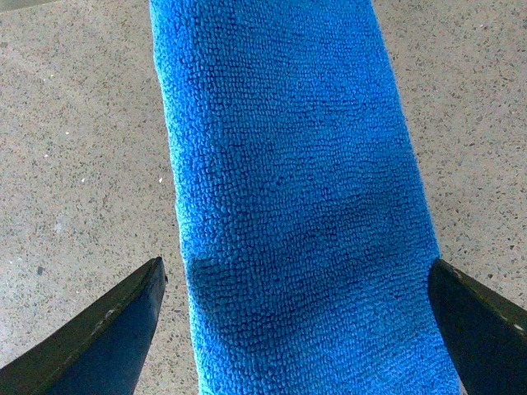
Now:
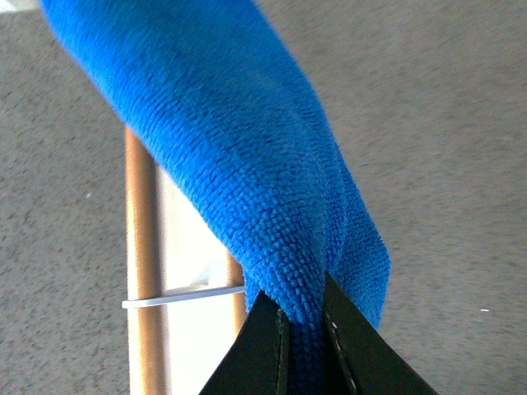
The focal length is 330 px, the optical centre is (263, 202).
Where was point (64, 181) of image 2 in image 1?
[137, 165]
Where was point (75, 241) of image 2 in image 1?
[149, 226]
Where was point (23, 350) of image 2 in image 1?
hidden
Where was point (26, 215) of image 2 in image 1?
[104, 199]
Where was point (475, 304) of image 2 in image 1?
out of view
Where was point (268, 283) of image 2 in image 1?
moved
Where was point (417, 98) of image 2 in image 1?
out of view
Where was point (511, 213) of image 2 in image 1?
out of view
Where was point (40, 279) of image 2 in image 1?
[118, 262]
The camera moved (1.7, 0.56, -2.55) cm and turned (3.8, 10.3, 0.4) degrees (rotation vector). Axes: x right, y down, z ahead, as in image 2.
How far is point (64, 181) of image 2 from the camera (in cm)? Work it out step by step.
Same point in image 1: (137, 165)
Lens distortion: small
With the camera's turn undone = (137, 165) rotated by (-3.8, -10.3, -0.4) degrees = (64, 186)
Parallax in y = 186 - 181 = 5 px, too small to triangulate
Depth by eye: about 30.0 cm
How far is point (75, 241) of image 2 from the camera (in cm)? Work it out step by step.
Same point in image 1: (149, 226)
Lens distortion: small
With the camera's turn undone = (149, 226) rotated by (-3.8, -10.3, -0.4) degrees = (76, 252)
Parallax in y = 252 - 241 = 11 px
Pixels from centre = 252 - 202 = 50 px
Depth = (focal length * move down - pixels from centre * move ahead) / parallax = (330 * 0.56 - 50 * (-2.55)) / 11 = (184.8 - (-127.5)) / 11 = 312.3 / 11 = 28.4 cm
